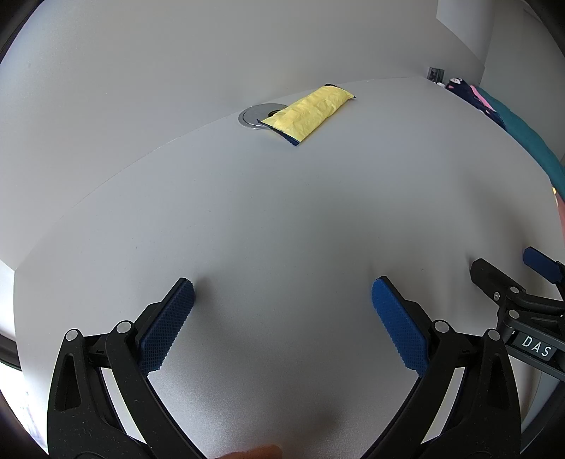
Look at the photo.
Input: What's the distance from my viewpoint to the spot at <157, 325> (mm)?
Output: about 71mm
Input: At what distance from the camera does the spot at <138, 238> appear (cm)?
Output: about 13.4cm
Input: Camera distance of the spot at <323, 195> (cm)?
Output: about 16.0cm
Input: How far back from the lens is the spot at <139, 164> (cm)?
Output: about 17.8cm
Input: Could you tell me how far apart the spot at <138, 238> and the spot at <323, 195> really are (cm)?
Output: about 14.2cm
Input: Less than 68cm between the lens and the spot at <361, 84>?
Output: yes
